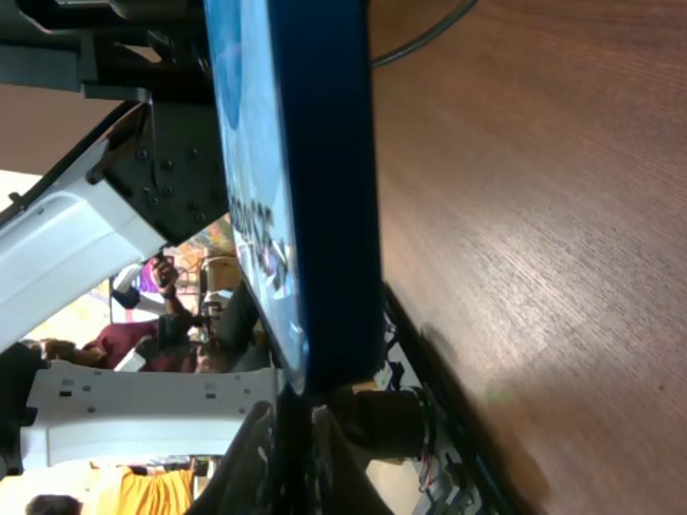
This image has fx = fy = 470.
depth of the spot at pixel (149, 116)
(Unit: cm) I'd estimate 22.0 cm.
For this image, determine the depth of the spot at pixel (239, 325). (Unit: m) It's about 1.737 m away.
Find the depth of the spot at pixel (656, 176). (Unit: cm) Approximately 29.5 cm.
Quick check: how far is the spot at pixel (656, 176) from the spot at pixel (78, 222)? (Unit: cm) Estimated: 33.4 cm.
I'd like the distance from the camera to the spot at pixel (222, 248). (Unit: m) About 2.727 m from the camera.
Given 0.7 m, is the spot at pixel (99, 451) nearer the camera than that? Yes
